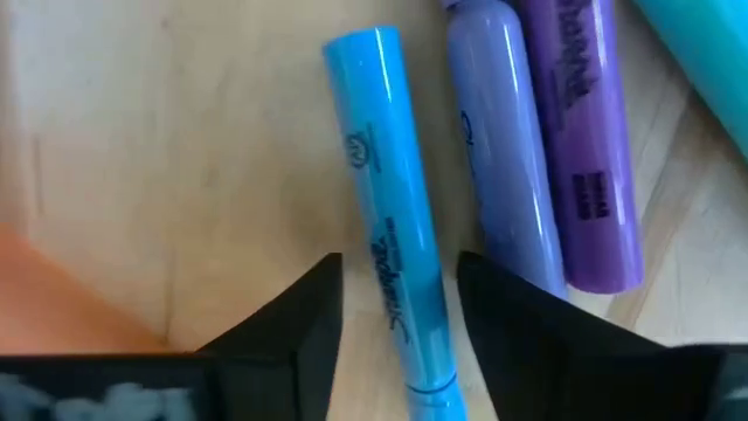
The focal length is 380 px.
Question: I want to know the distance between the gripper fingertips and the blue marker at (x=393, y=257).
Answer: 2.0 cm.

